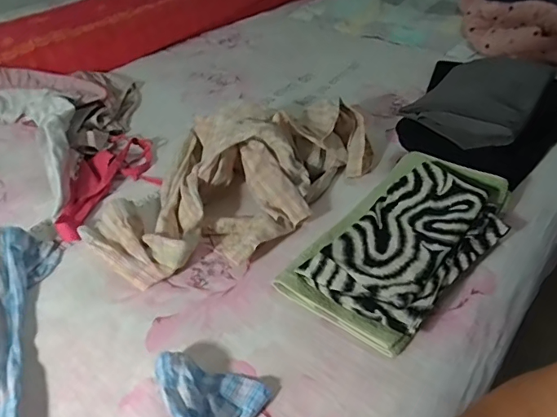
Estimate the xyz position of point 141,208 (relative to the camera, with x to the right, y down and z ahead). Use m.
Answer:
(-0.219, 0.001, 0.759)

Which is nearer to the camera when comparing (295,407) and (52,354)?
(295,407)

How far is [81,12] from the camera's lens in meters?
1.267

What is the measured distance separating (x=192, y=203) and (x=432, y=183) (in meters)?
0.350

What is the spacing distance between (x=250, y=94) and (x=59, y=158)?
0.499m

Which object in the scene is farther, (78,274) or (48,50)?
(48,50)

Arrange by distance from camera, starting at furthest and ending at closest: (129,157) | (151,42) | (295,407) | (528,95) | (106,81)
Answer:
(151,42), (106,81), (129,157), (528,95), (295,407)

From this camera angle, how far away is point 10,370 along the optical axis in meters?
0.514

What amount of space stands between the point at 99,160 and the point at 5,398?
0.434 m

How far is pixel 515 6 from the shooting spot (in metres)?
1.046

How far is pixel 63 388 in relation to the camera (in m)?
0.512

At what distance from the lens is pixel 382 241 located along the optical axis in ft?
1.996

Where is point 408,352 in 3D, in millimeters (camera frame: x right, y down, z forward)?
(146, 161, 517)

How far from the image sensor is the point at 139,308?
593 millimetres

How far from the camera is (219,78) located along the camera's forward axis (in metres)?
1.126

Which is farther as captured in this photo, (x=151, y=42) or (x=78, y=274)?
(x=151, y=42)

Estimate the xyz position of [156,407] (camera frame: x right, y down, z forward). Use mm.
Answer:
(-124, 205, 486)

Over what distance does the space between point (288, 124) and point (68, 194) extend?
14.20 inches

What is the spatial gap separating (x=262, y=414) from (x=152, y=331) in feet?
0.560

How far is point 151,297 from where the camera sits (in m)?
0.604

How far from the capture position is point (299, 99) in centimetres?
103.9

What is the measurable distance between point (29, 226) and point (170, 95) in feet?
1.514

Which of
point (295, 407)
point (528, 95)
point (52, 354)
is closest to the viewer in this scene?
point (295, 407)
